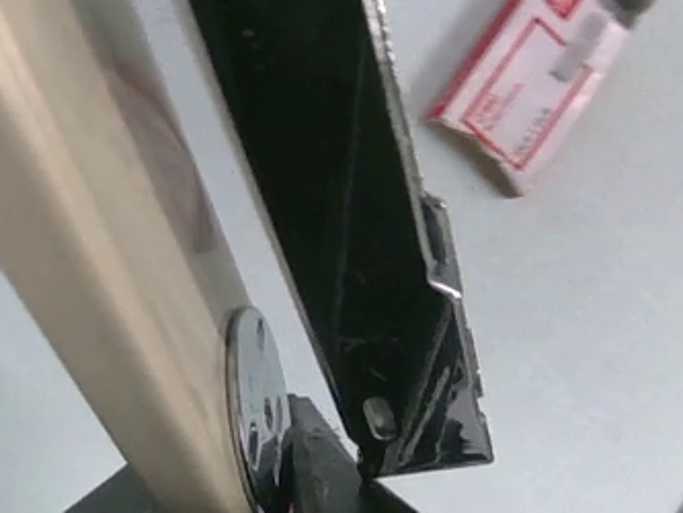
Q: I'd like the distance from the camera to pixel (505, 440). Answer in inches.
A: That's 10.7 in.
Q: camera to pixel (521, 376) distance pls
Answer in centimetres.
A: It's 27.3 cm away.
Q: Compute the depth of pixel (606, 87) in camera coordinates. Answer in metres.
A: It's about 0.282 m away.
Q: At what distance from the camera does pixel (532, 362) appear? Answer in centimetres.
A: Estimated at 27.4 cm.
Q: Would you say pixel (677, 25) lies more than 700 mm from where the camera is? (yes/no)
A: No
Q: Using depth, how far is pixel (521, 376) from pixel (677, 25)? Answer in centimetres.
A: I get 13.4 cm.
